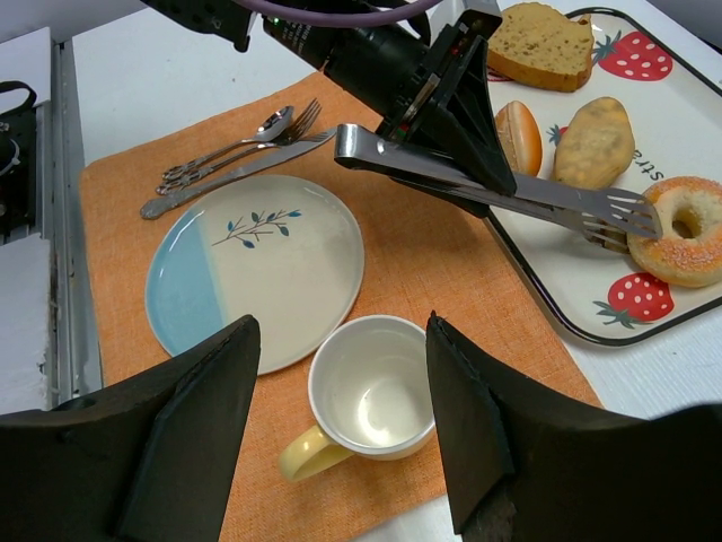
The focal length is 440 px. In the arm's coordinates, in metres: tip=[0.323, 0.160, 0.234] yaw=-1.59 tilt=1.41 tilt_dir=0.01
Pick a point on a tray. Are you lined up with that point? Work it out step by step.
Tray: pixel (610, 304)
Spot straight below the gripper: (386, 436)
Error right in the image: about 0.183 m
Error up in the image: about 0.100 m
Image right, in the arm's axes = (cos(yaw), sin(yaw)) = (cos(-1.59), sin(-1.59)) = (-0.019, -1.000)
Image up, in the arm's axes = (-sin(yaw), cos(yaw)) = (1.000, -0.019)
Move = error right * image right + error up * image up = 0.183 * (-0.019, -1.000) + 0.100 * (1.000, -0.019) = (0.097, -0.185) m
Goal = tip + move = (0.323, 0.160) + (0.097, -0.185) = (0.420, -0.025) m
Length of the move = sqrt(0.097^2 + (-0.185)^2) = 0.209 m
Lined up (within 0.02 m)? 0.209 >= 0.02, so no
